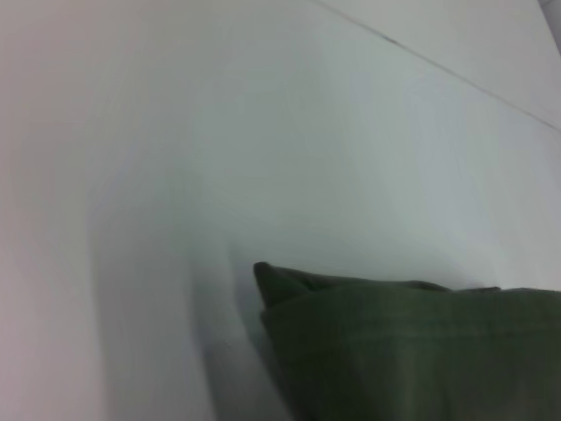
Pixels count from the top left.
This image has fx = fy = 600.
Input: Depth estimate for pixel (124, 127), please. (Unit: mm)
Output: 233
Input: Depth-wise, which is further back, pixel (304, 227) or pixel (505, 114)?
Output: pixel (505, 114)
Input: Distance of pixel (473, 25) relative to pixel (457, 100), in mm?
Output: 153
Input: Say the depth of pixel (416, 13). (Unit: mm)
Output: 507
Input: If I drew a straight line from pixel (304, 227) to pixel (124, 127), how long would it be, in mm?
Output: 98
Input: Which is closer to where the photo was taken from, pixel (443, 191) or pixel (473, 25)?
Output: pixel (443, 191)
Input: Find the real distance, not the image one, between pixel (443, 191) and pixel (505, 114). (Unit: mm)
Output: 201
